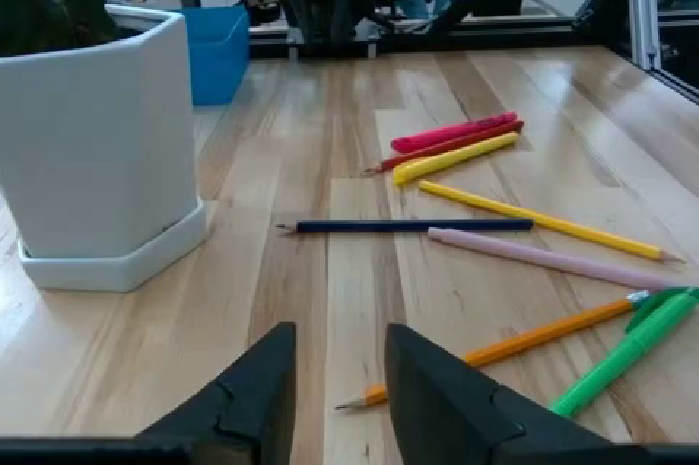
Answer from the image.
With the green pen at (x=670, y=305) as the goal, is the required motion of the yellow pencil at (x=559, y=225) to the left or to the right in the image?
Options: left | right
right
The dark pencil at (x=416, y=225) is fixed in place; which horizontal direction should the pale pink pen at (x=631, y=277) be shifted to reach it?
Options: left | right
left
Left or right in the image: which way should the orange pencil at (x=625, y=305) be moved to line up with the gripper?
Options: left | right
left
